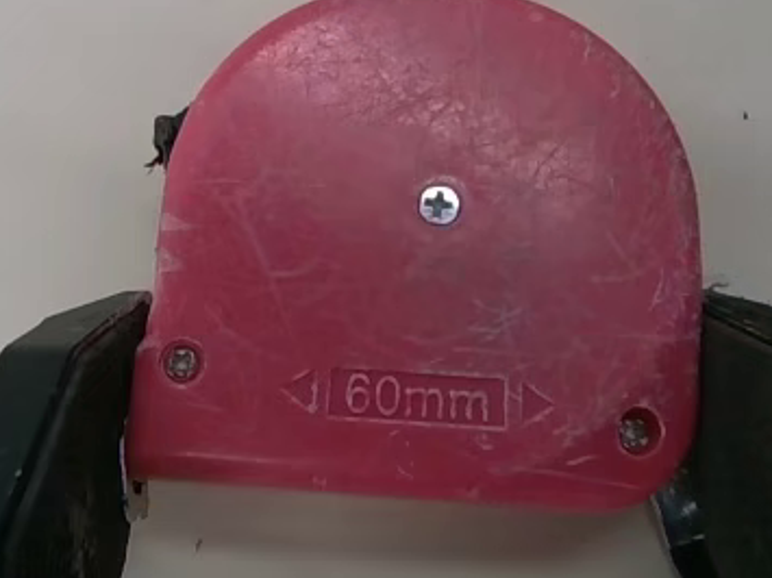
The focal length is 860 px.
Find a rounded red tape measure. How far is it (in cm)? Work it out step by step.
Position in the image: (427, 253)
Endpoints: (160, 222), (698, 263)
Size in pixels = √((698 − 160)² + (263 − 222)²) = 540 px
Actual size ≈ 5.5 cm
Distance from the camera = focal length × actual size ÷ size in pixels = 860 × 5.5 ÷ 540 = 8.8 cm
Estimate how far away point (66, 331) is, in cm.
8.5
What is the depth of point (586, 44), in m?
0.091
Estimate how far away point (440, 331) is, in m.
0.084
